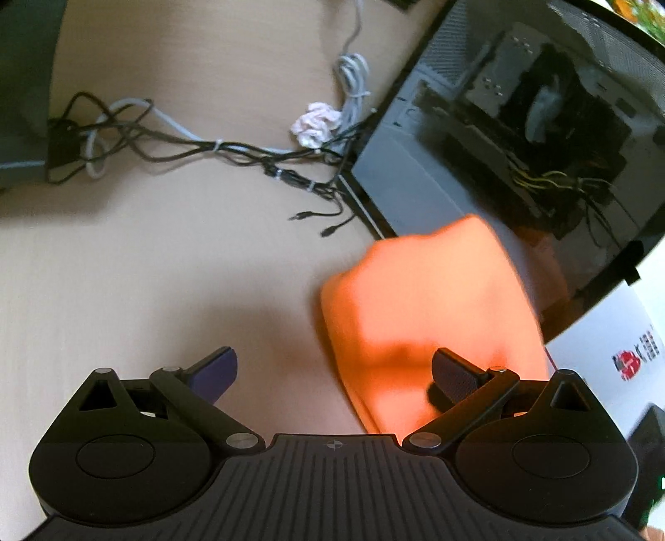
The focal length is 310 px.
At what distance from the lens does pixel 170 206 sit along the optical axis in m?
0.29

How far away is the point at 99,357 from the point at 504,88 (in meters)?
0.44

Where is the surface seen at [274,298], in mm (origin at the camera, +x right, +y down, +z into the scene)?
(-50, 15, 285)

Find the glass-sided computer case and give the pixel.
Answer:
(519,137)

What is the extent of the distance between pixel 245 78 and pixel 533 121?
342 mm

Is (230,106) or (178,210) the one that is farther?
(230,106)

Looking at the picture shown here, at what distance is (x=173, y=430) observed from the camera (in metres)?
0.06

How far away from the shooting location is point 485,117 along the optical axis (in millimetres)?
288

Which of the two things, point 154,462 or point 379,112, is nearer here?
point 154,462

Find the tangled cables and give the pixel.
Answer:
(232,150)

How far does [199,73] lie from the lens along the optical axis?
30.2 cm

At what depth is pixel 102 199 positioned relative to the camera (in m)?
0.25

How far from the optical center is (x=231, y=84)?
0.33 meters

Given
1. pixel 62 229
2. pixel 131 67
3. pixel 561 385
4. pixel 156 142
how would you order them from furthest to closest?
pixel 156 142
pixel 131 67
pixel 62 229
pixel 561 385

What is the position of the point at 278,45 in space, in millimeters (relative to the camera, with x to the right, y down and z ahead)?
(-65, -297, 314)

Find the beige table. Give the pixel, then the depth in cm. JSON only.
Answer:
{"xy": [145, 270], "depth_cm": 23.8}

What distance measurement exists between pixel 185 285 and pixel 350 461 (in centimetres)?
23.3

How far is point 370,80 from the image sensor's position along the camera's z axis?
38.5 cm

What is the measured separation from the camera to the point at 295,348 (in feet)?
0.86

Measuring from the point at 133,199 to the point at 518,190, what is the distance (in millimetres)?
398
